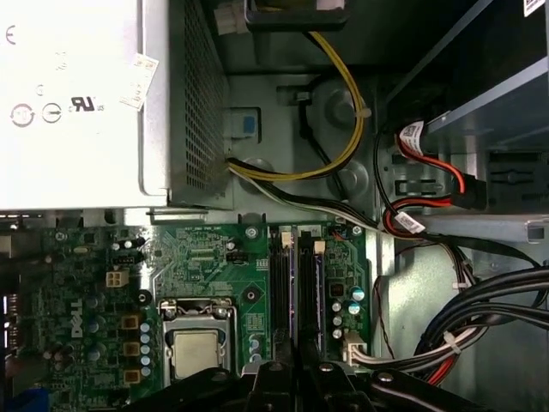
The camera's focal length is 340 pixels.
The distance from the camera to point x=250, y=239 is 23.6 centimetres.
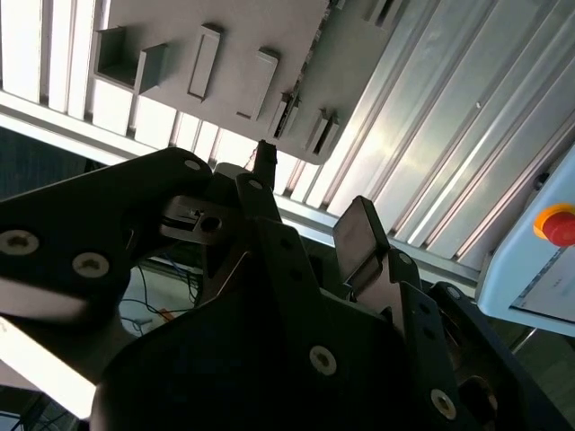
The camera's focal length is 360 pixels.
The distance from the camera to point x=496, y=206 is 35.1 centimetres.
